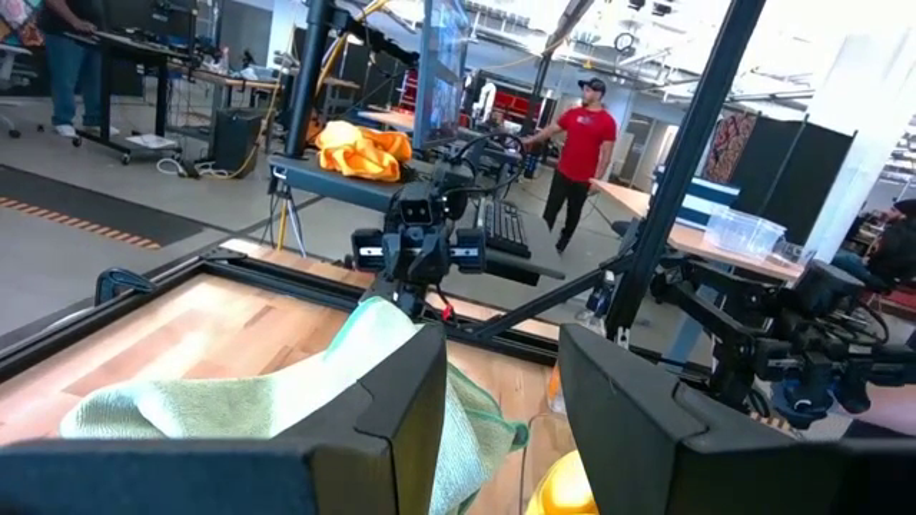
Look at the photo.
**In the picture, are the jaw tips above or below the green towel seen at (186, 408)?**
above

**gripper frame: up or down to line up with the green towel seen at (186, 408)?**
down

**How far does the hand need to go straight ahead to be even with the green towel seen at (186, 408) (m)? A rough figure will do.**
around 0.18 m

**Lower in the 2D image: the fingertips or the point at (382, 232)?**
the fingertips

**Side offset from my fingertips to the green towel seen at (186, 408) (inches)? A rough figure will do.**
left by 8 in

